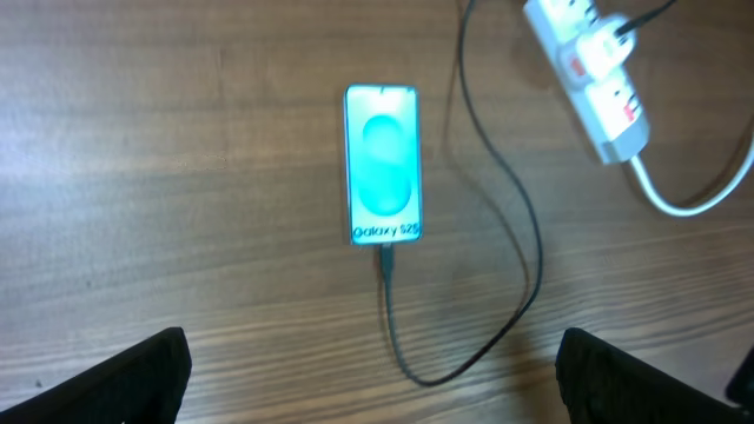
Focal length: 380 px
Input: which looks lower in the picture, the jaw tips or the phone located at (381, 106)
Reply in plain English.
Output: The jaw tips are lower in the picture.
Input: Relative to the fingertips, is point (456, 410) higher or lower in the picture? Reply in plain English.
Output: In the picture, point (456, 410) appears lower than the fingertips.
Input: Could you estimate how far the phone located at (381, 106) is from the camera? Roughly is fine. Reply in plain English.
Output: Judging by eye, the phone is 0.35 metres from the camera.
